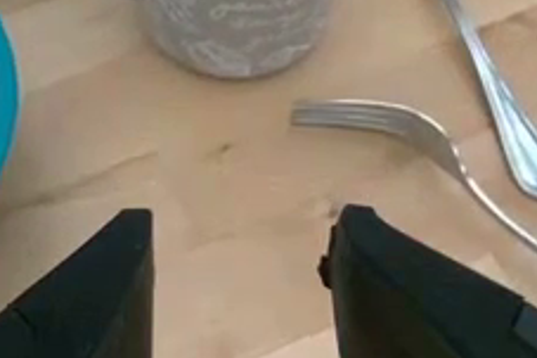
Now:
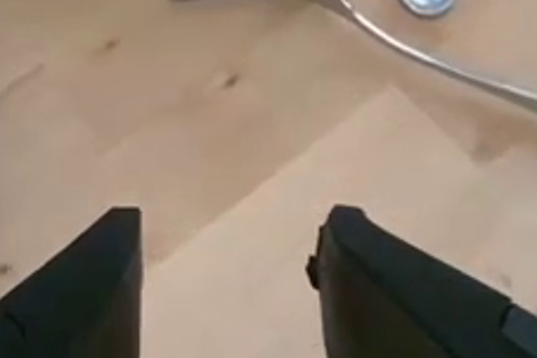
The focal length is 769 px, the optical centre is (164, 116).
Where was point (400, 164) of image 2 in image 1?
hidden
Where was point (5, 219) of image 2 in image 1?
hidden
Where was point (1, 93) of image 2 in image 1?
[112, 168]
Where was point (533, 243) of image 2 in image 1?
out of view
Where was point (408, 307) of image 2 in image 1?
on the gripper
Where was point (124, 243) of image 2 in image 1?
on the gripper
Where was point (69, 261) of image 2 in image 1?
on the gripper
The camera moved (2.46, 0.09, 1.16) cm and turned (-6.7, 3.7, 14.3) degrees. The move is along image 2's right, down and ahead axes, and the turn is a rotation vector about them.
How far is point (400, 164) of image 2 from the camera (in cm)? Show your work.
Same point in image 1: hidden, so can't triangulate
Depth: about 28.5 cm
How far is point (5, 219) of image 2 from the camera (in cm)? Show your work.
Same point in image 1: hidden, so can't triangulate
Depth: about 28.7 cm
